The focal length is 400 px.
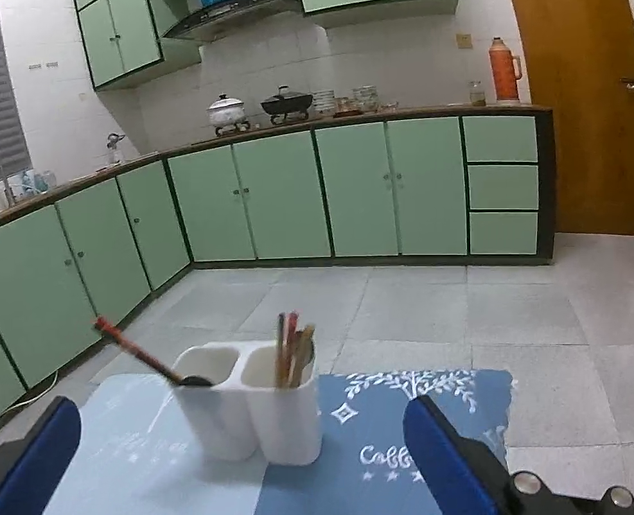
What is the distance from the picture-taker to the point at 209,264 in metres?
2.418

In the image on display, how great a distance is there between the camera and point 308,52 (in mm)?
2219

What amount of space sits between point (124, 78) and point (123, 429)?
2.440 metres

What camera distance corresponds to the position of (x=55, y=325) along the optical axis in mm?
1409

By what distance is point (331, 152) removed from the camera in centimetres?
191.8

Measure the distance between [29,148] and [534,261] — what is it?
2829 millimetres

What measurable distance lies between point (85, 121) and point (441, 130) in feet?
7.092

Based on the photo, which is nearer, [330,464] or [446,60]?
[330,464]

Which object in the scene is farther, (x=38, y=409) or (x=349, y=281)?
(x=349, y=281)

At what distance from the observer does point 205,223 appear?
2.295 meters

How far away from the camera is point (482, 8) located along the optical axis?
1.817 meters

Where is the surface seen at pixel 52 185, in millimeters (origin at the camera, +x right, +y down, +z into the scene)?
(-1513, -458, 1899)

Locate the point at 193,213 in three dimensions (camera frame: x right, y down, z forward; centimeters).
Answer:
(-74.0, -27.4, 229.3)

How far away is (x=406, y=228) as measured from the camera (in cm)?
196.7

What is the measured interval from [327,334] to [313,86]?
1.558m

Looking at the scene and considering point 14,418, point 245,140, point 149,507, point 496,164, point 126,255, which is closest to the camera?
point 149,507

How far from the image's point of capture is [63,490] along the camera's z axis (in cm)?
34.3
